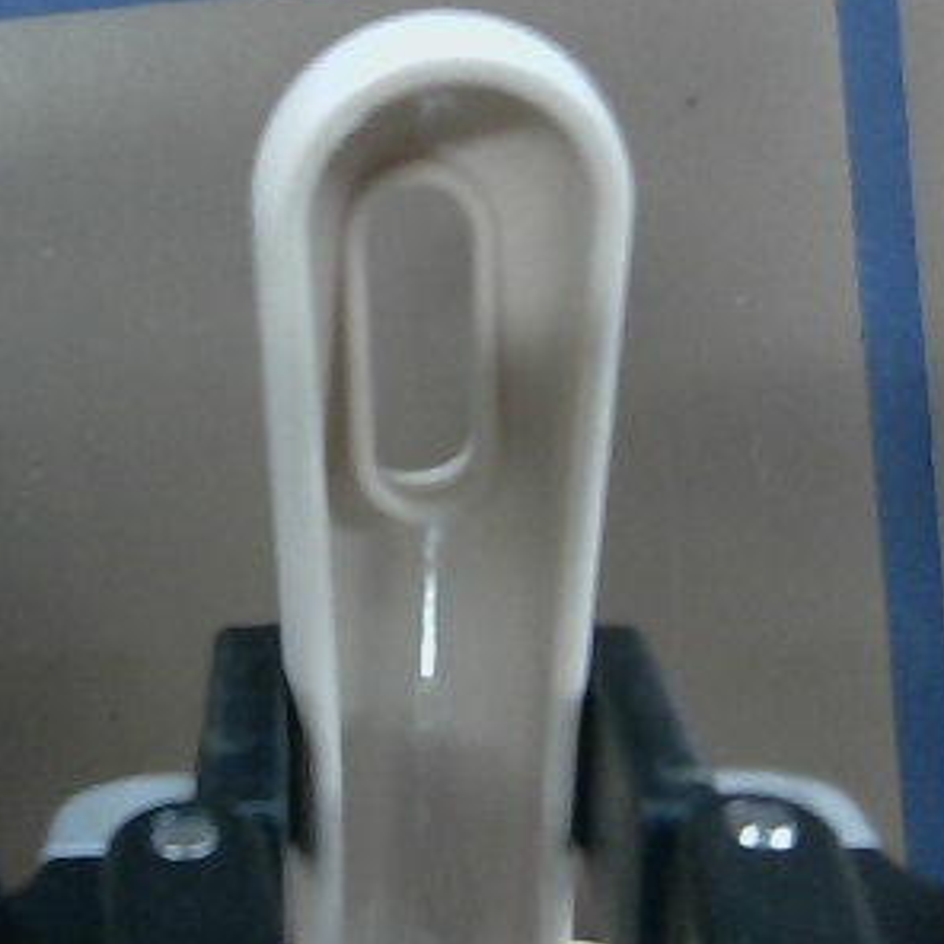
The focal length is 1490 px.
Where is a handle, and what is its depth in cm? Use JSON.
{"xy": [441, 177], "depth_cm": 14.0}
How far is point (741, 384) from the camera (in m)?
0.24
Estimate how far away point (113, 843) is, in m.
0.11
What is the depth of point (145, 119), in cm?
22.9
